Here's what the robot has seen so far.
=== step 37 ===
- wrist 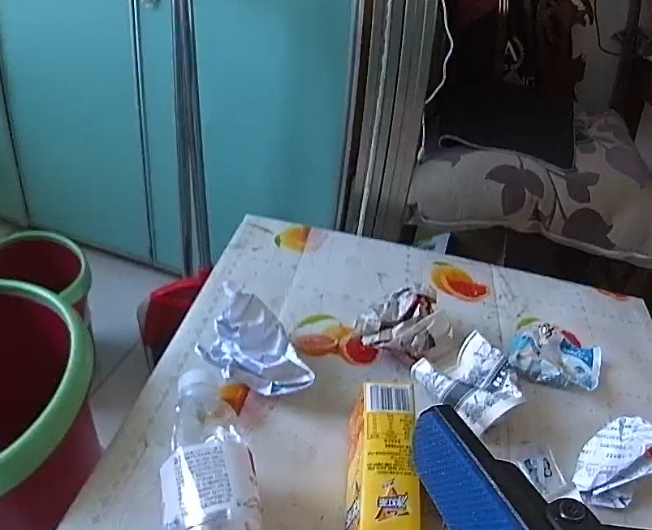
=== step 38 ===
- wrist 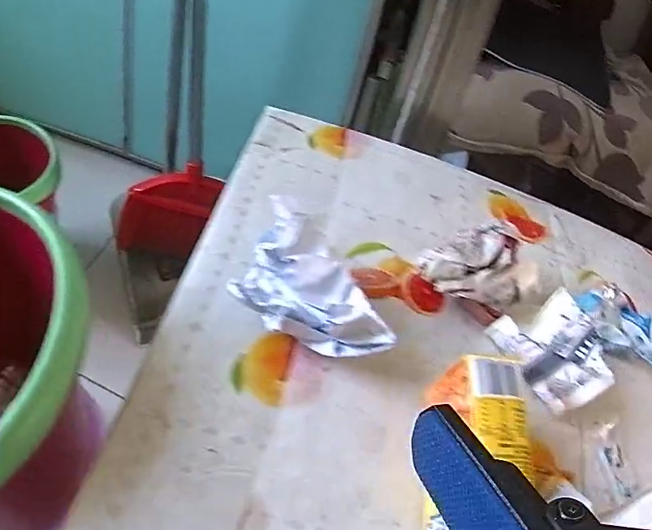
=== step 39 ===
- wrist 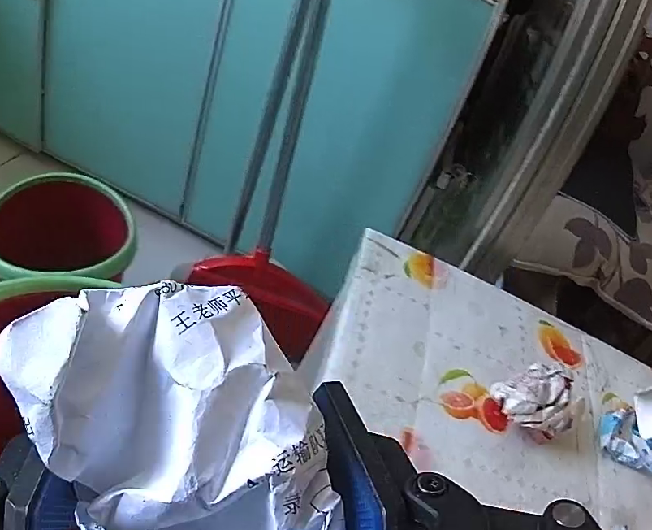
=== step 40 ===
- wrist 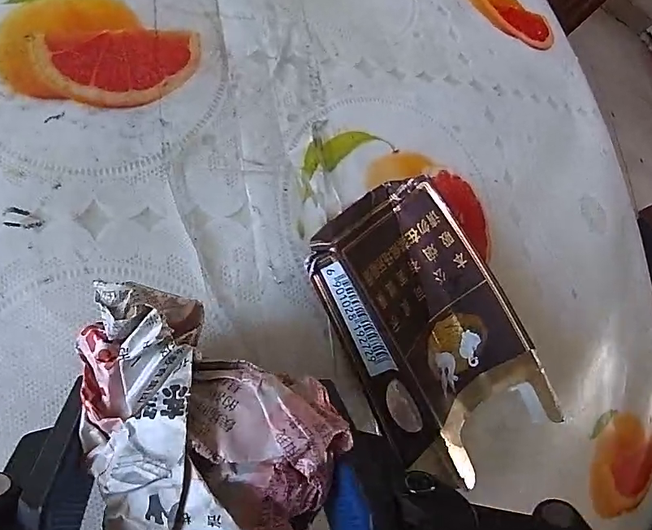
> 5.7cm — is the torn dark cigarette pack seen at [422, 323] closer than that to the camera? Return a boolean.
false
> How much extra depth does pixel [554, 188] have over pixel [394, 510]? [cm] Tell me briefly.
13.4cm more distance.
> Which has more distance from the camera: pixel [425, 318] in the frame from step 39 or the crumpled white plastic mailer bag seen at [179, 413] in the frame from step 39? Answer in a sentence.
Pixel [425, 318] in the frame from step 39 is farther.
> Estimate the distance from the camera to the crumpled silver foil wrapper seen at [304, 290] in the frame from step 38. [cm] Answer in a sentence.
I'd estimate 29.8cm.
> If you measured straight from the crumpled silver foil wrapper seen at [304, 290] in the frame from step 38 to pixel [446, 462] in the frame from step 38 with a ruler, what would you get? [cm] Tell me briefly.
Straight line: 20.3cm.
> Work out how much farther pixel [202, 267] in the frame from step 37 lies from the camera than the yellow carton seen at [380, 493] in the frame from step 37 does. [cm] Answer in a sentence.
It's 59.8cm farther away.
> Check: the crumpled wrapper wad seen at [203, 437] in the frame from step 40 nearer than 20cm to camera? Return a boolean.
true
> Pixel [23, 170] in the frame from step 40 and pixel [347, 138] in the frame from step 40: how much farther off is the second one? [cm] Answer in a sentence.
Depth difference is 4.9cm.
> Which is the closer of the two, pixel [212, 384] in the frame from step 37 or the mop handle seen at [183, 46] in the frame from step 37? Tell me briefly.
Closer: pixel [212, 384] in the frame from step 37
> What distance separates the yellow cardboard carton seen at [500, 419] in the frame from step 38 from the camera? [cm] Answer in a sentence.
The camera is 24.2cm from the yellow cardboard carton seen at [500, 419] in the frame from step 38.
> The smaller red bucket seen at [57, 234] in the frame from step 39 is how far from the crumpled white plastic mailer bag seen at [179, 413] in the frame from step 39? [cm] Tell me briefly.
Roughly 84.8cm in a straight line.
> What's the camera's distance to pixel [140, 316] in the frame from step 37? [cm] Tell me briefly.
Somewhere near 92.6cm.
